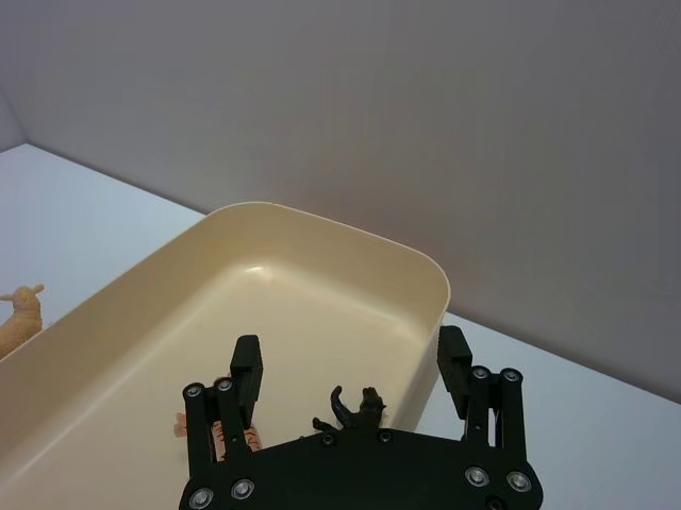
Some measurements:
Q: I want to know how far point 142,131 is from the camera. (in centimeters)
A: 50.2 cm
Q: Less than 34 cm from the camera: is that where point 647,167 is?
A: yes
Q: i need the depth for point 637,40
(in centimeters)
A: 21.5 cm
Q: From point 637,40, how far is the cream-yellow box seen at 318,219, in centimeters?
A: 26.0 cm
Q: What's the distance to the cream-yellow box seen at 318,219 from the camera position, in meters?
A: 0.393 m
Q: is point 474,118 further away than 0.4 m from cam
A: no
